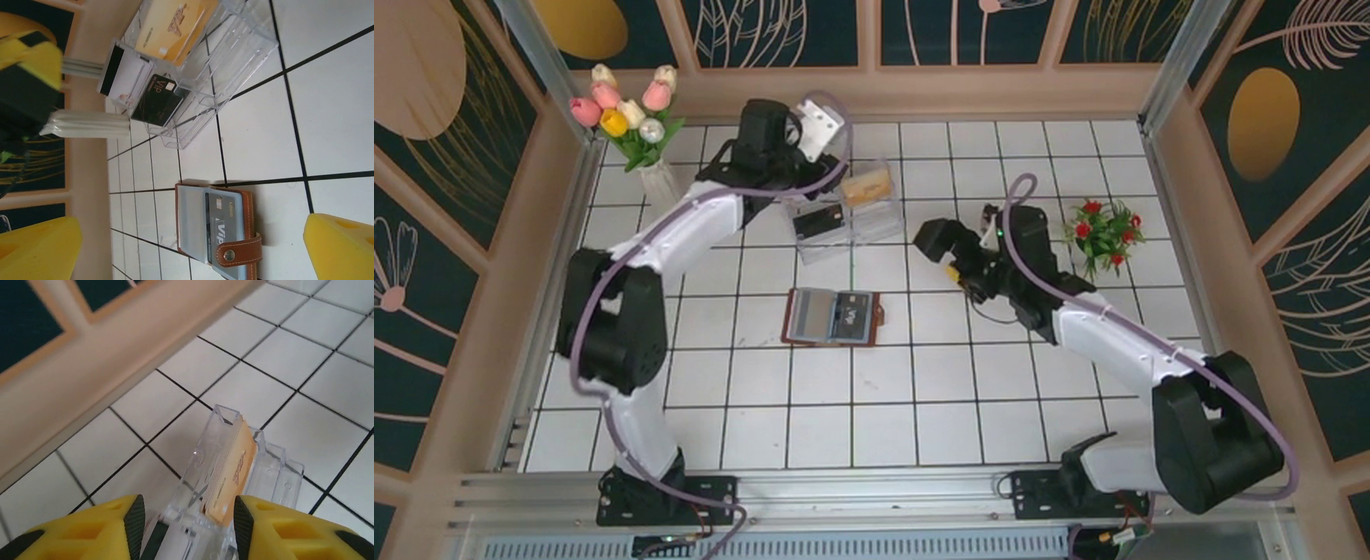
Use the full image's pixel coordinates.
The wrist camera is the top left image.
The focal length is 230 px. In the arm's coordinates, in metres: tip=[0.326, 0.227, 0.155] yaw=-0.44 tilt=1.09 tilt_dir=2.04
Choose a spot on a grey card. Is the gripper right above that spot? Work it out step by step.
Grey card: at (225, 224)
Going straight down, the gripper lands at: (350, 197)
Offset right in the picture ≈ -0.119 m
Offset up in the picture ≈ -0.038 m
Picture right, in the arm's axes = (cos(yaw), sin(yaw)) = (cos(-0.44), sin(-0.44)) = (0.905, -0.426)
Picture up, in the arm's axes = (-sin(yaw), cos(yaw)) = (0.426, 0.905)
Move = offset right × picture right + offset up × picture up = -0.119 × (0.905, -0.426) + (-0.038) × (0.426, 0.905) = (-0.124, 0.016) m
Goal = tip + move = (0.326, 0.227) + (-0.124, 0.016) = (0.202, 0.243) m
Distance to move = √((-0.124)² + 0.016²) = 0.125 m
Lined up (within 0.02 m)? 0.125 ≥ 0.02, so no
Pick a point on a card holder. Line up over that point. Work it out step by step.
Card holder: at (249, 213)
Going straight down, the gripper lands at: (350, 197)
Offset right in the picture ≈ -0.087 m
Offset up in the picture ≈ -0.022 m
Picture right, in the arm's axes = (cos(yaw), sin(yaw)) = (cos(-0.44), sin(-0.44)) = (0.905, -0.426)
Picture up, in the arm's axes = (-sin(yaw), cos(yaw)) = (0.426, 0.905)
Move = offset right × picture right + offset up × picture up = -0.087 × (0.905, -0.426) + (-0.022) × (0.426, 0.905) = (-0.088, 0.017) m
Goal = tip + move = (0.326, 0.227) + (-0.088, 0.017) = (0.238, 0.244) m
Distance to move = √((-0.088)² + 0.017²) = 0.090 m
Lined up already (within 0.02 m)? 0.090 ≥ 0.02, so no
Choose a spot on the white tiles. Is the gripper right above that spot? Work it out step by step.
White tiles: at (333, 116)
Going straight down, the gripper lands at: (350, 197)
Offset right in the picture ≈ -0.006 m
Offset up in the picture ≈ 0.062 m
Picture right, in the arm's axes = (cos(yaw), sin(yaw)) = (cos(-0.44), sin(-0.44)) = (0.905, -0.426)
Picture up, in the arm's axes = (-sin(yaw), cos(yaw)) = (0.426, 0.905)
Move = offset right × picture right + offset up × picture up = -0.006 × (0.905, -0.426) + 0.062 × (0.426, 0.905) = (0.021, 0.059) m
Goal = tip + move = (0.326, 0.227) + (0.021, 0.059) = (0.347, 0.286) m
Distance to move = √(0.021² + 0.059²) = 0.063 m
Lined up (within 0.02 m)? 0.063 ≥ 0.02, so no
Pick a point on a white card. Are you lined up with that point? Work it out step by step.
White card: at (125, 77)
Going straight down, the gripper lands at: (350, 197)
Offset right in the picture ≈ -0.213 m
Offset up in the picture ≈ 0.149 m
Picture right, in the arm's axes = (cos(yaw), sin(yaw)) = (cos(-0.44), sin(-0.44)) = (0.905, -0.426)
Picture up, in the arm's axes = (-sin(yaw), cos(yaw)) = (0.426, 0.905)
Move = offset right × picture right + offset up × picture up = -0.213 × (0.905, -0.426) + 0.149 × (0.426, 0.905) = (-0.129, 0.226) m
Goal = tip + move = (0.326, 0.227) + (-0.129, 0.226) = (0.197, 0.453) m
Distance to move = √((-0.129)² + 0.226²) = 0.260 m
Lined up (within 0.02 m)? 0.260 ≥ 0.02, so no
